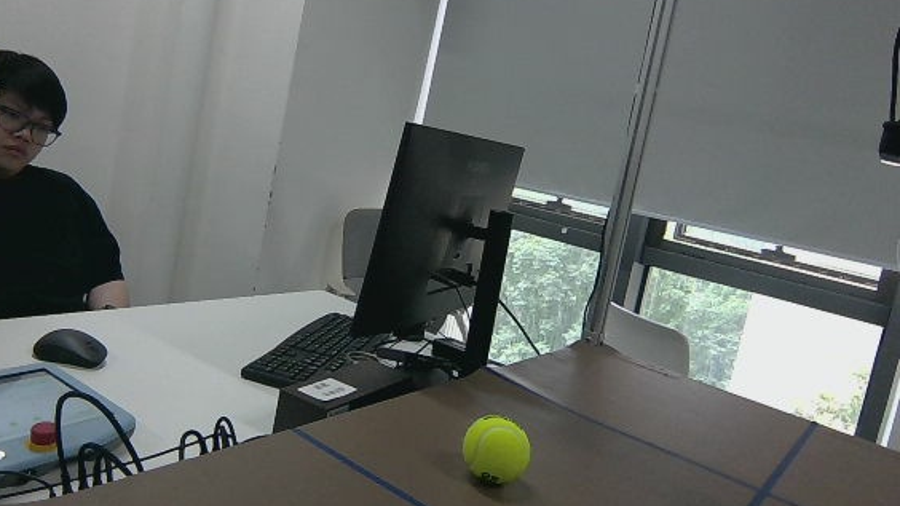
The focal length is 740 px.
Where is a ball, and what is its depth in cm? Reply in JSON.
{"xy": [497, 446], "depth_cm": 74.6}
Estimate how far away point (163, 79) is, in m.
2.58
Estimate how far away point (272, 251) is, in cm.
240.8
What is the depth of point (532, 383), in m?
1.11
